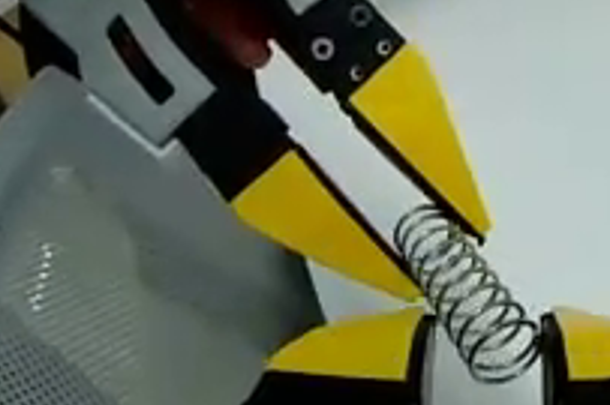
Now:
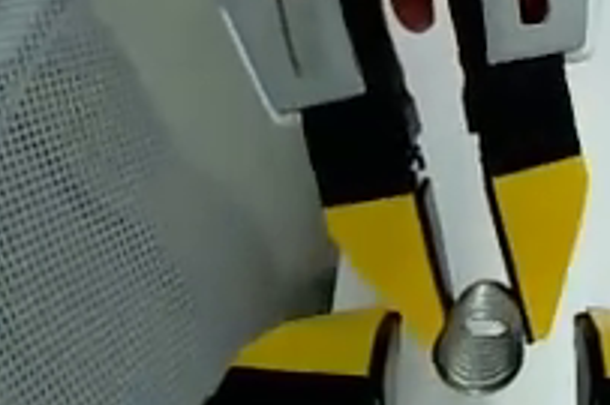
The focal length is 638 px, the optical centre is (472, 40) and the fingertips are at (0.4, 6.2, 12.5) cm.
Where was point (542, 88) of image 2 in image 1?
[349, 14]
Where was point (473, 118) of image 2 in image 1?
[319, 79]
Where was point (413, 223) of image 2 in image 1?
[313, 183]
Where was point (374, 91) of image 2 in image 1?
[225, 89]
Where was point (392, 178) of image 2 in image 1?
[272, 150]
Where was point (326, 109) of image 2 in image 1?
[192, 121]
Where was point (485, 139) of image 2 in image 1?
[335, 89]
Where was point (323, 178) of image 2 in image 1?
[218, 181]
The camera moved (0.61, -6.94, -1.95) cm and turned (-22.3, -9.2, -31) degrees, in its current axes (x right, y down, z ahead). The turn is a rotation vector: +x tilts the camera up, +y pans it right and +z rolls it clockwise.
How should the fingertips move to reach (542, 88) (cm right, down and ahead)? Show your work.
Match in image 1: (349, 14)
Lens distortion: small
Corrected for the turn = (349, 14) rotated by (22.3, 9.2, 31) degrees = (546, -278)
Parallax in y = -278 - 88 = -366 px
Pixels from centre = -278 - 40 = -318 px
Depth = (focal length × move down - pixels from centre × move ahead) / parallax = (638 × (-6.94) - (-318) × (-1.95)) / (-366) = (-4427.72 - 620.1) / (-366) = -5047.82 / (-366) = 13.8 cm
Right of the camera = (x - centre x) × depth / focal length = (542 - 472) × 13.8 / 638 = 1.5 cm
Down from the camera = (y - centre y) × depth / focal length = (88 - 40) × 13.8 / 638 = 1.0 cm
Offset = (right, down, depth) - fingertips = (1.5, 1.0, 13.8) - (0.4, 6.2, 12.5) = (1.1, -5.2, 1.3) cm
If I closed now, would that point be between the fingertips? no
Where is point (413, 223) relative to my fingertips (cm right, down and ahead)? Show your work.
Match in image 1: (313, 183)
Lens distortion: small
Corrected for the turn = (313, 183) rotated by (22.3, 9.2, 31) degrees = (430, -132)
Parallax in y = -132 - 223 = -355 px
Pixels from centre = -132 - 40 = -172 px
Depth = (focal length × move down - pixels from centre × move ahead) / parallax = (638 × (-6.94) - (-172) × (-1.95)) / (-355) = (-4427.72 - 335.4) / (-355) = -4763.12 / (-355) = 13.4 cm
Right of the camera ≈ -1.3 cm
Down from the camera ≈ 4.0 cm
Offset = (right, down, depth) - fingertips = (-1.3, 4.0, 13.4) - (0.4, 6.2, 12.5) = (-1.7, -2.2, 0.9) cm
If I closed now, would that point be between the fingertips? no
